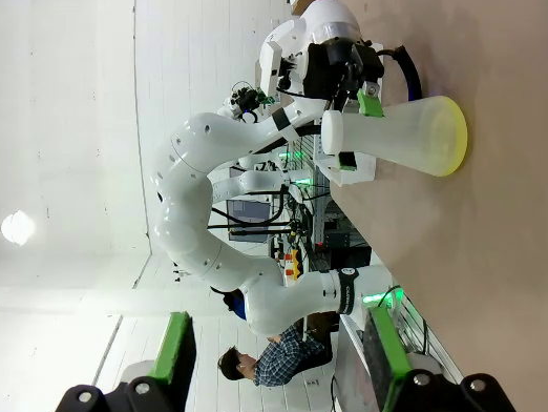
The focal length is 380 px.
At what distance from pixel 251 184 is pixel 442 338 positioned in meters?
1.53

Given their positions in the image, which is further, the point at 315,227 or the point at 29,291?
the point at 29,291

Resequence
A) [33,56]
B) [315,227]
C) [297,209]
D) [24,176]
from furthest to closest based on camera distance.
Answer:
[24,176] → [33,56] → [297,209] → [315,227]

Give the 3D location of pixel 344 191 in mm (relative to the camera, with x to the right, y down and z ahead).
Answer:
(182, -37, 965)

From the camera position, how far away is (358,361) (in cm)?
107.3

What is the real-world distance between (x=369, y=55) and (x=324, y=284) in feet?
2.14

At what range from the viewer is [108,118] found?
3949 millimetres

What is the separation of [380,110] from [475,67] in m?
0.14

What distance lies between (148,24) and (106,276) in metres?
2.92

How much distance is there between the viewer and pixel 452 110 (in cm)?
42.7

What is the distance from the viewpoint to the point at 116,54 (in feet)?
12.31

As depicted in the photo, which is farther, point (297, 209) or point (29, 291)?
point (29, 291)

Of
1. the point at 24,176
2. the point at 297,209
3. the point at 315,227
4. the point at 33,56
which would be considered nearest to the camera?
the point at 315,227

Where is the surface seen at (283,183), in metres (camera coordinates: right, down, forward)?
(0.054, -0.121, 2.031)

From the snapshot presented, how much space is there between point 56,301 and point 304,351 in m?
2.68

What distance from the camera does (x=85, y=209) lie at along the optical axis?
4.13 m

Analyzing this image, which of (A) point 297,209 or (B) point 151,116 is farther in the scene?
(B) point 151,116

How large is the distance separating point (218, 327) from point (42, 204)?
260.4cm

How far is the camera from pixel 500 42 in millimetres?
333

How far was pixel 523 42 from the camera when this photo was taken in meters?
0.30

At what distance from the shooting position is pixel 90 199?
4129mm

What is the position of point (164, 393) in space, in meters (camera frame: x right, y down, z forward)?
(-0.031, 0.053, 0.096)

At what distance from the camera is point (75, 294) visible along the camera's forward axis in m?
3.63
